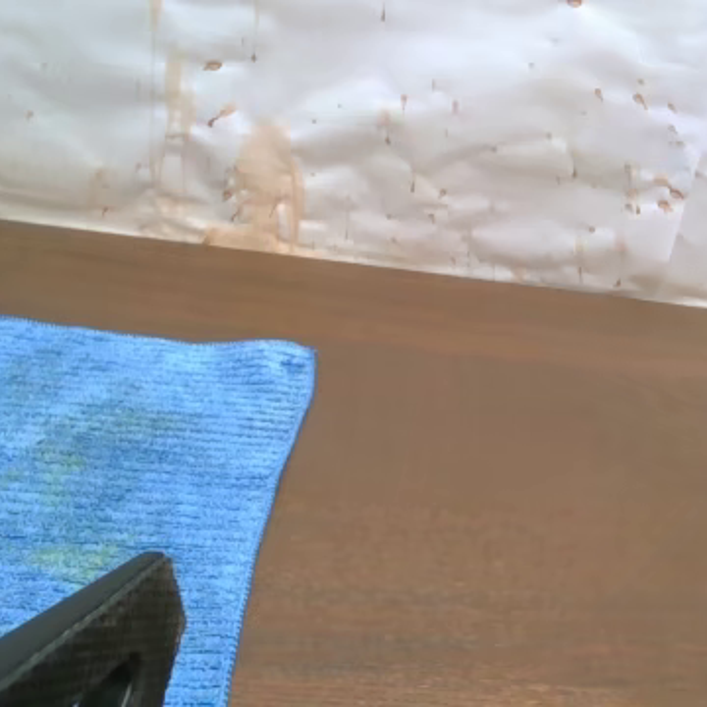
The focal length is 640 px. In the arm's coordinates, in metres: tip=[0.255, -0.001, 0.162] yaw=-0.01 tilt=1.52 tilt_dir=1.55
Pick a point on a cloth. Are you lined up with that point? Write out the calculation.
Cloth: pixel (40, 448)
Going straight down, the gripper lands: below the image
Error right in the image ≈ -0.200 m
Error up in the image ≈ 0.189 m
Image right, in the arm's axes = (cos(yaw), sin(yaw)) = (cos(-0.01), sin(-0.01)) = (1.000, -0.010)
Image up, in the arm's axes = (-sin(yaw), cos(yaw)) = (0.010, 1.000)
Move = error right × image right + error up × image up = -0.200 × (1.000, -0.010) + 0.189 × (0.010, 1.000) = (-0.198, 0.191) m
New position = tip + move = (0.255, -0.001) + (-0.198, 0.191) = (0.057, 0.190) m
Distance to move = √((-0.198)² + 0.191²) = 0.275 m
Lined up (within 0.02 m)? 0.275 ≥ 0.02, so no
